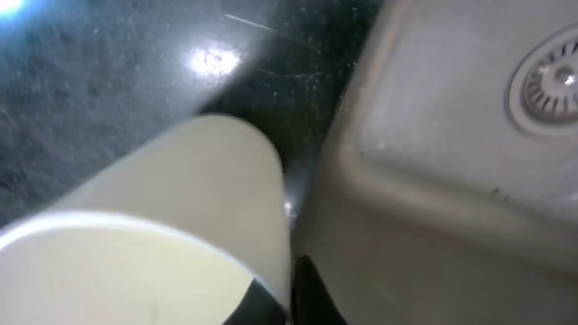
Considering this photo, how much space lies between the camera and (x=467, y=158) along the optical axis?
12.4 cm

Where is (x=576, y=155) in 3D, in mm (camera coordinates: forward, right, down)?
(116, 114, -4)

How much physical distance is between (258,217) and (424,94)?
0.259 ft

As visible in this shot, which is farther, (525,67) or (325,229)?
(325,229)

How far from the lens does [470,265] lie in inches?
5.61

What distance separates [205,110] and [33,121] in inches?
3.98

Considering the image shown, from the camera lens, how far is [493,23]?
0.097m

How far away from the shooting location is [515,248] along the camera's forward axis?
136 mm

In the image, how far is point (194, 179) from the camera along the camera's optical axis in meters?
0.081

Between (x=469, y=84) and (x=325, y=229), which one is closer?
(x=469, y=84)

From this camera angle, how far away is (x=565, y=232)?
12.9 centimetres

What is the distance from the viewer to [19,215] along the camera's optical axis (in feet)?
0.683

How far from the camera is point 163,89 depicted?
13.2 centimetres

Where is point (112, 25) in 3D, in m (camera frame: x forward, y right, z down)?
(0.120, -0.072, -0.057)

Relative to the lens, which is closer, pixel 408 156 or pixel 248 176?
pixel 248 176

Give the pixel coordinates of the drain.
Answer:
(552,83)

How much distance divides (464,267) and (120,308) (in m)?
0.149
